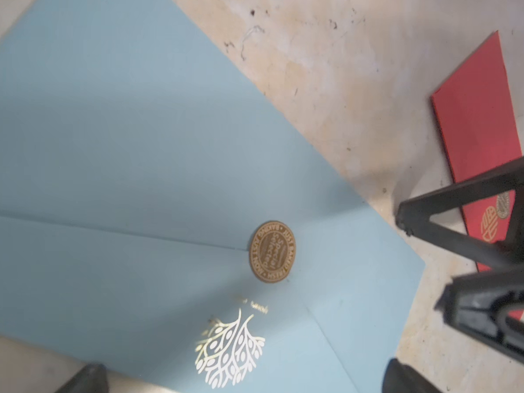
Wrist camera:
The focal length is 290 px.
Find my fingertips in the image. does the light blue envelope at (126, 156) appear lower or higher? higher
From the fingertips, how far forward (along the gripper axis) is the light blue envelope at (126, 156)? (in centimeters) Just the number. 3.0
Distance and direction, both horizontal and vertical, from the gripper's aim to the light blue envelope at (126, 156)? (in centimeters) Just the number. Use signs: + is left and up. 3.6, 5.9
